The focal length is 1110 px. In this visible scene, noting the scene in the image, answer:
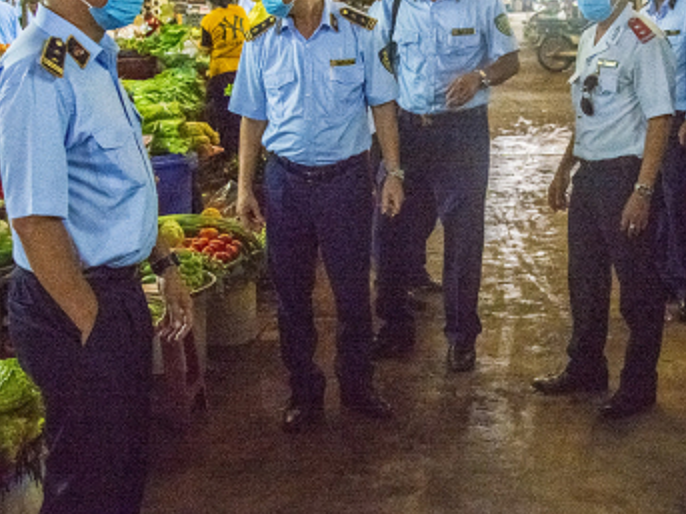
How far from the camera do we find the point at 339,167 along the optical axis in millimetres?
4381

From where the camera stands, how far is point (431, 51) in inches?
203

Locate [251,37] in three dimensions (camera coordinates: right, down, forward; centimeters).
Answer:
(-37, -89, 455)

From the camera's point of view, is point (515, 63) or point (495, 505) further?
point (515, 63)

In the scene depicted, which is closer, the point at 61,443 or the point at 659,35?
the point at 61,443

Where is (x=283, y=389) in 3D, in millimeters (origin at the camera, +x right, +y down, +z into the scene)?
(-268, 600, 5153)

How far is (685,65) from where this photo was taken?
5872 millimetres

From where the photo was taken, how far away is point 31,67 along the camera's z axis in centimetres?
255

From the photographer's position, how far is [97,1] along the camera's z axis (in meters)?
2.73

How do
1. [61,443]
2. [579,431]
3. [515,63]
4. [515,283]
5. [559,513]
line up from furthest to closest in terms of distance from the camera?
[515,283] > [515,63] > [579,431] > [559,513] > [61,443]

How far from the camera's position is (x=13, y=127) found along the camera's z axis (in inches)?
100

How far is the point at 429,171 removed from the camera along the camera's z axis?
5.25 m

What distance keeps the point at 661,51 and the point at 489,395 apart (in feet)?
5.53

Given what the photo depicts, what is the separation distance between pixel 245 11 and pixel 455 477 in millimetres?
6970

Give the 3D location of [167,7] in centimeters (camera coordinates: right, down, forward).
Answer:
(-204, -292, 1319)

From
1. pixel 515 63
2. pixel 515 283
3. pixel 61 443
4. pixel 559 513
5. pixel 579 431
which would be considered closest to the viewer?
pixel 61 443

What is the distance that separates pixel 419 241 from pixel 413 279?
455 mm

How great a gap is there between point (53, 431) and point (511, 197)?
6886 mm

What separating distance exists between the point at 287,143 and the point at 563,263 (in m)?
3.23

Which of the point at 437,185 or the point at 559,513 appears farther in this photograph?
the point at 437,185

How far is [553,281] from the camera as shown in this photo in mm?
6745

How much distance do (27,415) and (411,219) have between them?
2560 mm

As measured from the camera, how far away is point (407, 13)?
17.3 ft
